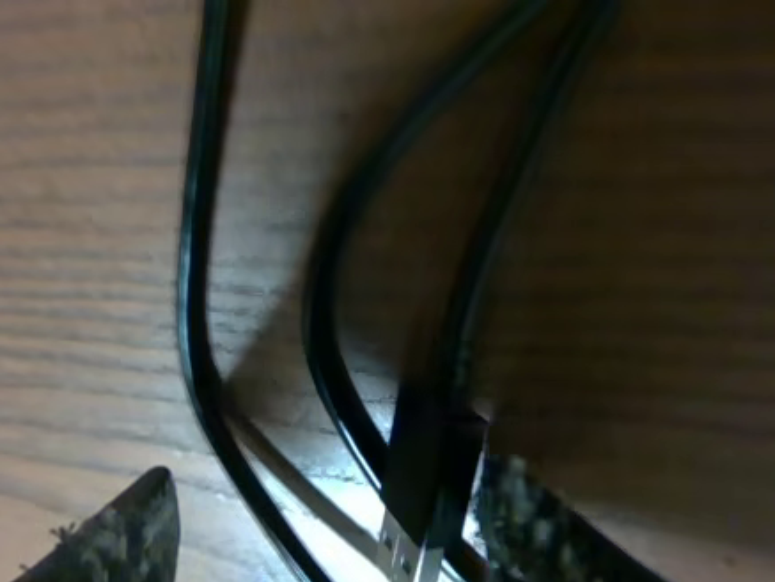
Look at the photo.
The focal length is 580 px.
**Question:** Across and up/down, how far is the USB plug @ [422, 506] from where the TCP is pointing?
**Answer:** 0.7 inches right, 0.3 inches up.

